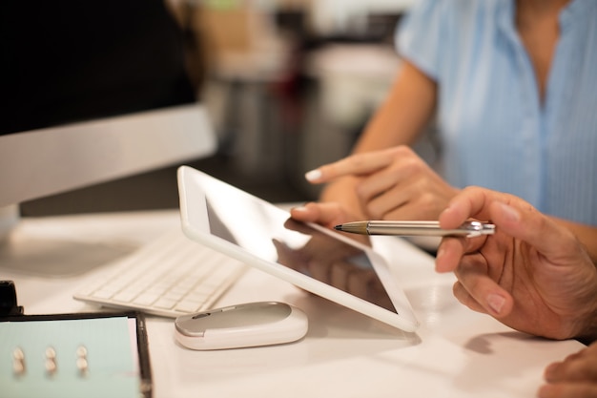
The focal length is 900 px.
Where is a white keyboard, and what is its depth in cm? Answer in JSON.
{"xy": [165, 279], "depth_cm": 84.9}
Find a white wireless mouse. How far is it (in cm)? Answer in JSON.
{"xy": [241, 326], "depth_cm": 72.2}
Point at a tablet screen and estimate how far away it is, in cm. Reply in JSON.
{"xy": [294, 245], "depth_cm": 78.4}
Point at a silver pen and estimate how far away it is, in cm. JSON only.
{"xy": [416, 228], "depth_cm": 71.0}
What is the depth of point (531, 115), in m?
1.144
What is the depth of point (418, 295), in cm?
86.2
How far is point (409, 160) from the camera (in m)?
0.904
